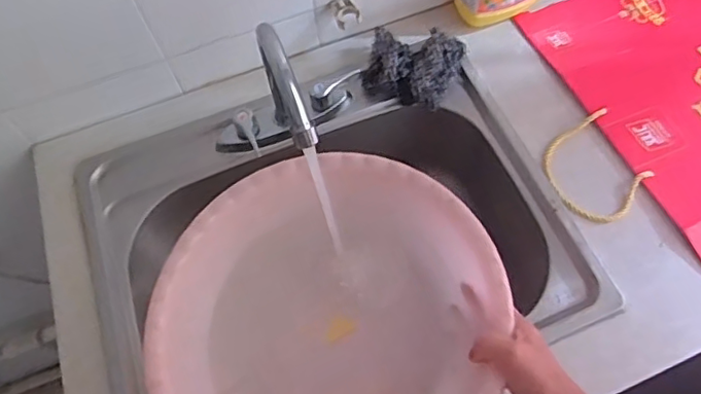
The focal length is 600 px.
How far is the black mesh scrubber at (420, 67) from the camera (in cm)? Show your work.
Edge pixels: (362, 73), (463, 72)
Physical span ≈ 13.3 cm
Apparent span = sqrt((463 - 362)^2 + (73 - 72)^2) = 101 px
Depth = focal length * physical span / apparent span = 600 * 13.3 / 101 = 79.0 cm
